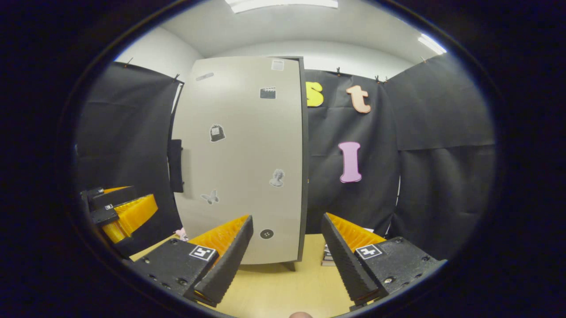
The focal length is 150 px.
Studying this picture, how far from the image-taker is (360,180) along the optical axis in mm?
841

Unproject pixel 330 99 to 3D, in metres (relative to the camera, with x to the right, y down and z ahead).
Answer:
(0.347, -0.537, 0.923)

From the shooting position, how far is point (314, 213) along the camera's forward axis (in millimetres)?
807

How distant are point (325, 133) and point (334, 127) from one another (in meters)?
0.09

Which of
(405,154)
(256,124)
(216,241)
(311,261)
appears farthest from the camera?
(405,154)

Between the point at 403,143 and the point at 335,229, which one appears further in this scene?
the point at 403,143

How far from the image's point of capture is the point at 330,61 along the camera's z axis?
3.057ft

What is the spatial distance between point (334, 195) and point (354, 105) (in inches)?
29.82

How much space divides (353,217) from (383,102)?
1.05 meters

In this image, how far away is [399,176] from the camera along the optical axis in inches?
31.25

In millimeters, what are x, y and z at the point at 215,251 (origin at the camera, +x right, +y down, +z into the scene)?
(-47, 69, 70)

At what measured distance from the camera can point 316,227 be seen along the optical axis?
31.46 inches

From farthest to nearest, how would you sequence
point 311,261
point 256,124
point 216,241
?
point 311,261, point 256,124, point 216,241

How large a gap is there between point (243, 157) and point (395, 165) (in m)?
1.04

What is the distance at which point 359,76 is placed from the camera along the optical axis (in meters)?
0.89

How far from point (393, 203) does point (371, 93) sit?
1010 mm

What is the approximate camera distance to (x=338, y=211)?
0.82m

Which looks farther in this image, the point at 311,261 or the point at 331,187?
the point at 331,187

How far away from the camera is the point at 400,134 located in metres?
0.76

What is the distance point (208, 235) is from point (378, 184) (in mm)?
1032

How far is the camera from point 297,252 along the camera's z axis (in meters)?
0.39

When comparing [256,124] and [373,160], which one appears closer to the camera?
[256,124]

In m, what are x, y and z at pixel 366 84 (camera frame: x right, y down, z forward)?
(0.708, -0.762, 0.869)
